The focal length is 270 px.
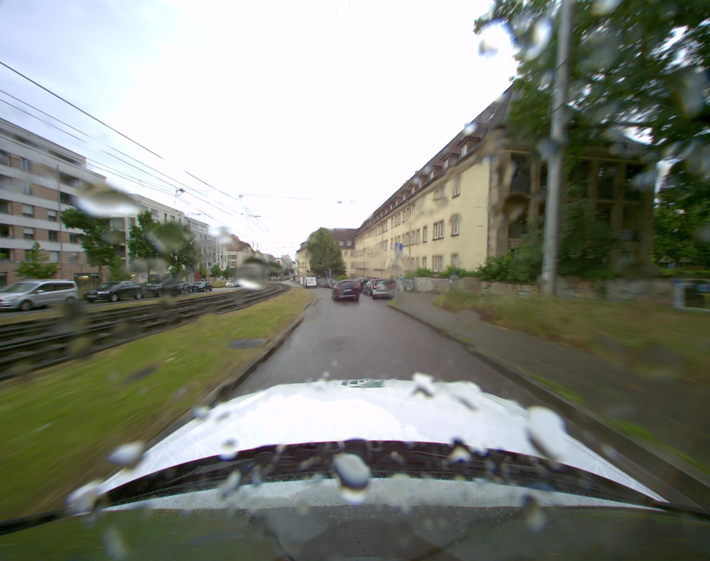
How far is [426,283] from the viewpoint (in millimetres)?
24205

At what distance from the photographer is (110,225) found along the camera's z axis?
2370cm

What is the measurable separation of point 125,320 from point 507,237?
23.4m

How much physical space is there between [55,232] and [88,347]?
50269 mm

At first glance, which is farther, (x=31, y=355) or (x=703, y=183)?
(x=703, y=183)

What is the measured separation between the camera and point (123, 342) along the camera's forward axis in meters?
5.85

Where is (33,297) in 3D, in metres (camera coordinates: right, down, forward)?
(-19.06, 1.10, 15.51)

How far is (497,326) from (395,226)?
4129 cm

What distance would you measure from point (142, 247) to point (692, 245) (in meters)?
78.0

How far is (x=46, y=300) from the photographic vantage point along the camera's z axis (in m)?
16.2

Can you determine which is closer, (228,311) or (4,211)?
(228,311)

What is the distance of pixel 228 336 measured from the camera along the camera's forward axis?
632 cm

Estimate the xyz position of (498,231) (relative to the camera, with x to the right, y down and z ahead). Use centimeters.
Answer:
(1074, -362, 2052)

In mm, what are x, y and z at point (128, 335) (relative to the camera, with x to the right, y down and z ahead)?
(-6129, 1493, 7036)

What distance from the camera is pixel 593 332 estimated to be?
16.6 feet

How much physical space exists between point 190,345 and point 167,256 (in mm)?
32021

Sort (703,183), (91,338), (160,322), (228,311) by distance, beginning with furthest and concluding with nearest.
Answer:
1. (703,183)
2. (228,311)
3. (160,322)
4. (91,338)

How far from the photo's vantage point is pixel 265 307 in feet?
40.8

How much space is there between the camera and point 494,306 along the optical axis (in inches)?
321

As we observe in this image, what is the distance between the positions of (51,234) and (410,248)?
5131 centimetres

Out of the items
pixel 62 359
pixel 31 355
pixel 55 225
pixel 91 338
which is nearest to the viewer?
pixel 62 359

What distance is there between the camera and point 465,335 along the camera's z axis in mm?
5739

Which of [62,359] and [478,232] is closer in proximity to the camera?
[62,359]
